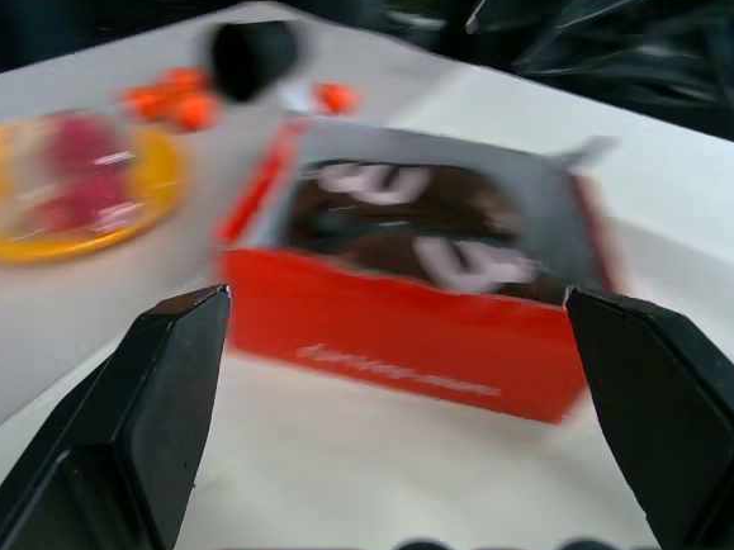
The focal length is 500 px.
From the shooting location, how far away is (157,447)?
0.066 meters

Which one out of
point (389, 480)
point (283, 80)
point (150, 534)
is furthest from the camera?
point (283, 80)

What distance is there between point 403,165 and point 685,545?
0.935 ft

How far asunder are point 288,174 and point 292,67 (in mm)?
260

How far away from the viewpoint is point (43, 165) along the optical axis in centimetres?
36.2

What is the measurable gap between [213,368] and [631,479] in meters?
0.072

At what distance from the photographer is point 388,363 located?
26.2 centimetres

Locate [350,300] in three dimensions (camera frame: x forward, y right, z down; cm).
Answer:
(23.8, -0.8, 1.2)

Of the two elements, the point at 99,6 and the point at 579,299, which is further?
the point at 99,6

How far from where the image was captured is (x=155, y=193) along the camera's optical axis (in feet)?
1.238

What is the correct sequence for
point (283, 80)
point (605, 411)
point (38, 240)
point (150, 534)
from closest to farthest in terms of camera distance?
point (150, 534) → point (605, 411) → point (38, 240) → point (283, 80)

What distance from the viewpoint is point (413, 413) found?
0.271m

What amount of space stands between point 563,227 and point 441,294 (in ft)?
0.427

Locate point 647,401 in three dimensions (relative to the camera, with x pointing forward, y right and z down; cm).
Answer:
(7.6, 4.3, 1.9)

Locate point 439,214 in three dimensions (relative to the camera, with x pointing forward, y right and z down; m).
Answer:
(0.303, 0.043, -0.036)

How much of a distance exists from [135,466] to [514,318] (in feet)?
0.613

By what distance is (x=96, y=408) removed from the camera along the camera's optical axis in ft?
0.202

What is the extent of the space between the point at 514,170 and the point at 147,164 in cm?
28.7

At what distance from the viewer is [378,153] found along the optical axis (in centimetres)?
33.2

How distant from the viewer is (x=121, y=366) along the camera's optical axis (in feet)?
0.221

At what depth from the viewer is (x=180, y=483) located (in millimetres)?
73

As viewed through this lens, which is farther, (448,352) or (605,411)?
(448,352)

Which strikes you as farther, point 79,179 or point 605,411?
point 79,179
